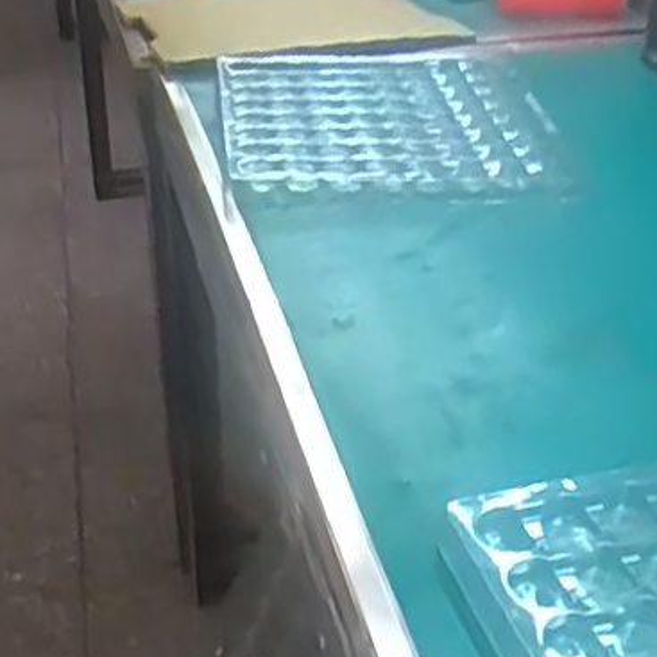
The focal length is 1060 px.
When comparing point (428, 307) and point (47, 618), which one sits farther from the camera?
point (47, 618)

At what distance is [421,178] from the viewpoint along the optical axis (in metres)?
0.835

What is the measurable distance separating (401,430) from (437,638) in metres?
0.123

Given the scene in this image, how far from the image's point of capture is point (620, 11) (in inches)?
49.15

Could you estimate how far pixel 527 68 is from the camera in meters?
1.089

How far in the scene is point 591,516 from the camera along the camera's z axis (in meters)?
0.514

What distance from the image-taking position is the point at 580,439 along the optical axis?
1.838 ft

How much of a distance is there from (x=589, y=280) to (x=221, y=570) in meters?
0.760

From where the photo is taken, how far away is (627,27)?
1.206 m

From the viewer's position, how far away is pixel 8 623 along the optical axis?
52.18 inches

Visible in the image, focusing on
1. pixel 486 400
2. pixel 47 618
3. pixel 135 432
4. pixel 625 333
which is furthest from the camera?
pixel 135 432

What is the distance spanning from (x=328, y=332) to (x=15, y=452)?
1.040 metres

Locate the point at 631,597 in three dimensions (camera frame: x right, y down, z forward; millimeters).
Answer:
(133, 119, 470)

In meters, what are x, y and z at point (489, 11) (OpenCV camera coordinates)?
(0.192, -0.377, 1.288)

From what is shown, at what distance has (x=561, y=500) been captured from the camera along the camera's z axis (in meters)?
0.516

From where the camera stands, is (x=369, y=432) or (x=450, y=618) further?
(x=369, y=432)

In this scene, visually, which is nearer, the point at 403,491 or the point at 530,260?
the point at 403,491

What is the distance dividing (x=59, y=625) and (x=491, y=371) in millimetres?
887

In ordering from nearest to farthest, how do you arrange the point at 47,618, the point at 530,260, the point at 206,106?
the point at 530,260 < the point at 206,106 < the point at 47,618

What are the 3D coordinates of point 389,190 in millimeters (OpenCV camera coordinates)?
(47, -107, 833)

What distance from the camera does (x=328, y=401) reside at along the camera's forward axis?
0.613 m

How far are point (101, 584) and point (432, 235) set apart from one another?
0.845m

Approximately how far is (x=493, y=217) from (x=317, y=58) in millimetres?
337
